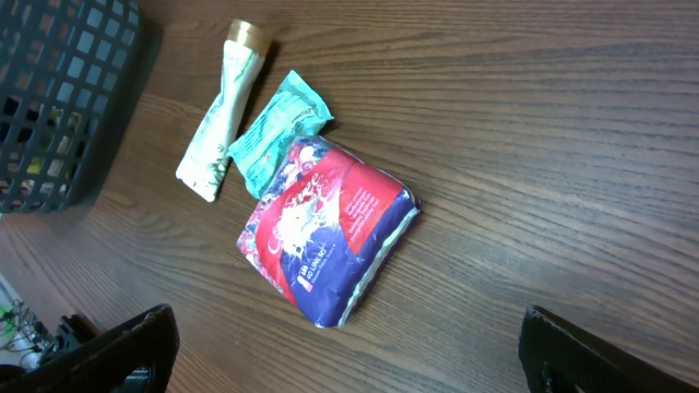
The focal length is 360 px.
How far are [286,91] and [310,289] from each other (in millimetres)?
206

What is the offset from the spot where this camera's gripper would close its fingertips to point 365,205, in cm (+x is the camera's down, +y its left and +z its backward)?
(-2.6, -1.5, -18.1)

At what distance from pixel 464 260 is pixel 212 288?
29.3 centimetres

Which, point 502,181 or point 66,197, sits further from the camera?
point 66,197

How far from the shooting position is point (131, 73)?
21.18 inches

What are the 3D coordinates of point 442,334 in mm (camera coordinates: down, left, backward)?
(113, -78, -285)

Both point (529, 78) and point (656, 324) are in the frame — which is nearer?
point (656, 324)

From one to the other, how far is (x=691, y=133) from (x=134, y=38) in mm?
640

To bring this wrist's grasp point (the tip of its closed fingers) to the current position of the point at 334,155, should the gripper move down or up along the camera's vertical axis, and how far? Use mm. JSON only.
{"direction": "up", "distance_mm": 68}

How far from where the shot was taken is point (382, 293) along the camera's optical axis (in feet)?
1.037

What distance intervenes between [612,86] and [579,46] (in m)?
0.041

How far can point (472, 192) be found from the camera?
29.2cm

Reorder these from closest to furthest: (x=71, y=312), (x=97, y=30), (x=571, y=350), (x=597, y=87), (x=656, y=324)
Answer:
(x=571, y=350), (x=656, y=324), (x=597, y=87), (x=97, y=30), (x=71, y=312)

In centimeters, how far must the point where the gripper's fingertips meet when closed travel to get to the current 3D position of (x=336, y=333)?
25.5

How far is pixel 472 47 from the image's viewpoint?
31.1cm

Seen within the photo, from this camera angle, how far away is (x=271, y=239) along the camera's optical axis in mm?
309

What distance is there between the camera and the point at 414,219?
12.30 inches

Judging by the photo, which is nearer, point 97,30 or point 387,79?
point 387,79

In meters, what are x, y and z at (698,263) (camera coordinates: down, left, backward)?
(0.043, -0.219, -0.219)

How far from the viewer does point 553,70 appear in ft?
0.908

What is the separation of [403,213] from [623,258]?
150 mm

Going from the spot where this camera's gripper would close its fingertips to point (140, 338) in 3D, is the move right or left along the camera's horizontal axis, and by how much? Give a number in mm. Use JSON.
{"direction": "left", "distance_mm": 46}

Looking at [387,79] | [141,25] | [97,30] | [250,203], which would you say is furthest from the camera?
[141,25]

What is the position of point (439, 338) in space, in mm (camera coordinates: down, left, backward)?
(117, -76, -286)

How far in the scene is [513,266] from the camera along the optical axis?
0.880 feet

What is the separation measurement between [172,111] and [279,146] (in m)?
0.252

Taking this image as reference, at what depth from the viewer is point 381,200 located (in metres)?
0.272
